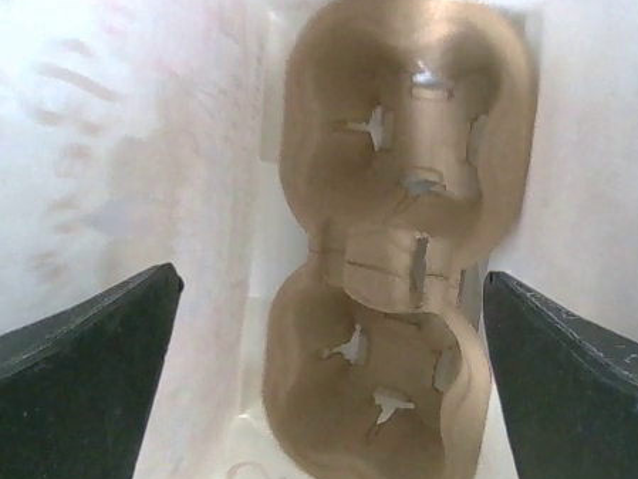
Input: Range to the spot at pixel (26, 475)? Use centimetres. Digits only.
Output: 8.6
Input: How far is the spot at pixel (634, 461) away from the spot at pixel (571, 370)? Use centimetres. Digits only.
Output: 2.1
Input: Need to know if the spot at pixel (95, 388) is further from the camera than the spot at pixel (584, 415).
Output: Yep.
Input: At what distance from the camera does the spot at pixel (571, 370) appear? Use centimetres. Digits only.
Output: 9.0
